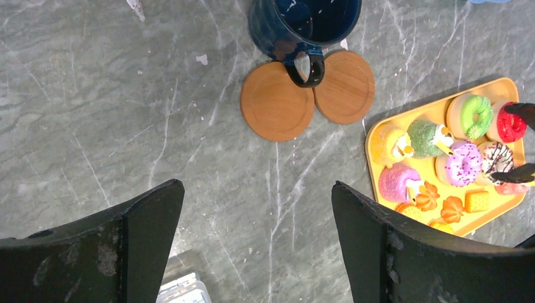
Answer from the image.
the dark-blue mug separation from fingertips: 21.9 centimeters
